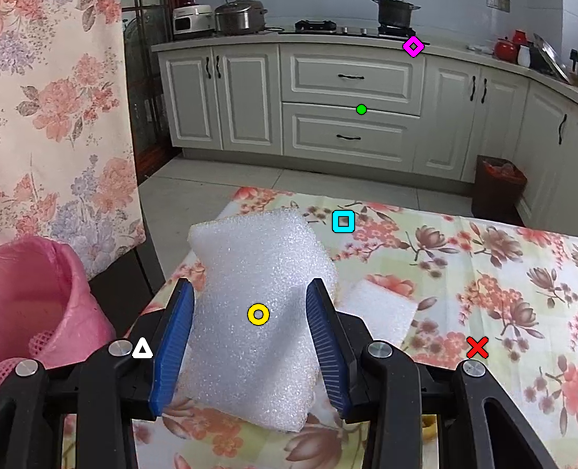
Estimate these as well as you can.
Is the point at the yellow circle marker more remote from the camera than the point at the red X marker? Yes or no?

no

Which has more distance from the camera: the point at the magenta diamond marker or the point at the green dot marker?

The farther one is the point at the green dot marker.

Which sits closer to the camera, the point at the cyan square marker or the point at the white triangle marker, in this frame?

The nearer one is the point at the white triangle marker.

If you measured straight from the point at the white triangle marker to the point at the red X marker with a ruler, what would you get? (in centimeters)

Roughly 33.2 cm in a straight line.

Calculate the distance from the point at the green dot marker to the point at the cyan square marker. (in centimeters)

124.0 cm or so.

